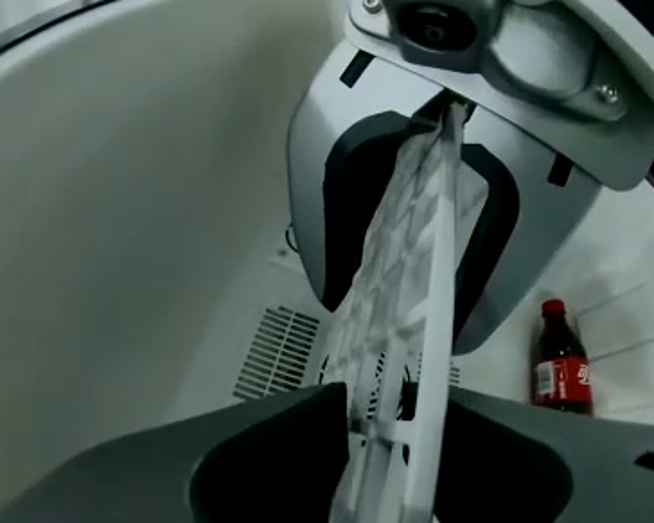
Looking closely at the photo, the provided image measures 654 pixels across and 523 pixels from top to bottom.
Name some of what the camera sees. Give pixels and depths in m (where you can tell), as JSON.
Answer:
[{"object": "cola bottle", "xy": [561, 358], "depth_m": 0.214}, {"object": "vent grille", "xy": [277, 347], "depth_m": 0.223}, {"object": "white grid shelf", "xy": [401, 340]}]

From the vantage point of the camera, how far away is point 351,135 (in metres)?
0.101

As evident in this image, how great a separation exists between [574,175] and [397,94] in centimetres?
7.2

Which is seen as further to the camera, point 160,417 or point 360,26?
point 160,417

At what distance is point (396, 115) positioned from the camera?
0.300ft

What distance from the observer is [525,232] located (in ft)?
0.279

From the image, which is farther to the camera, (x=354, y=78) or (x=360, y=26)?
(x=354, y=78)

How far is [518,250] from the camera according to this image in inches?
3.47

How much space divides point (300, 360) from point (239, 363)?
4.9 centimetres

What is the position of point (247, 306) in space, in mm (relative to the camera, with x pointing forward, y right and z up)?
(233, -69, -38)

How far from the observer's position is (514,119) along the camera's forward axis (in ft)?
0.232

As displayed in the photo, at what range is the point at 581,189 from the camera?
0.070 meters

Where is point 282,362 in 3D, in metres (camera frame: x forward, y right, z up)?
(0.218, -0.037, -0.082)

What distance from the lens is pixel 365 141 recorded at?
99 millimetres

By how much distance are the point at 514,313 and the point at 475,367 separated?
0.095 meters

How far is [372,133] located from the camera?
0.318 feet

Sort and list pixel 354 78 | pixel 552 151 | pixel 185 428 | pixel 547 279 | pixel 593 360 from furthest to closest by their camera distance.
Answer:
pixel 547 279
pixel 593 360
pixel 354 78
pixel 552 151
pixel 185 428

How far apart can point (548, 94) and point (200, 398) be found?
0.257m
